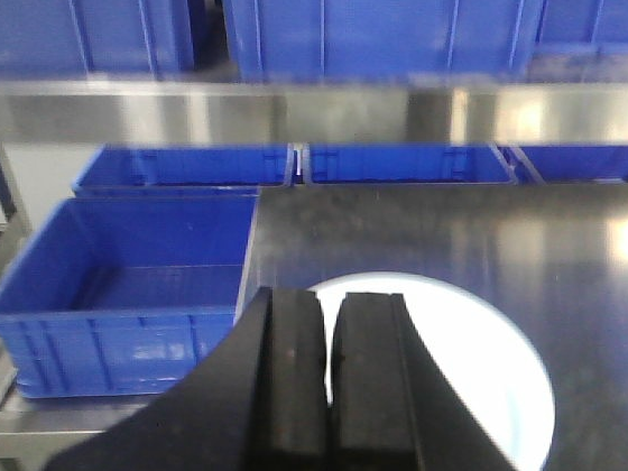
**Please tell me the depth of the point at (x=509, y=462) as seen from the camera. I need it in metres. A rough figure will do.**
0.07 m

**In terms of distance from the camera, does the point at (x=55, y=441) exceed the point at (x=544, y=72)? (Y/N)**
Y

**which of the point at (x=42, y=453) and the point at (x=68, y=92) does the camera see from farther away**
The point at (x=42, y=453)

**What's the z-distance of the point at (x=184, y=209) from the camera in metres? A rough figure will do.**
1.02 m

**What's the 3D distance the point at (x=184, y=209) to the point at (x=68, y=92) in metres? A rough figure will do.**
0.52 m

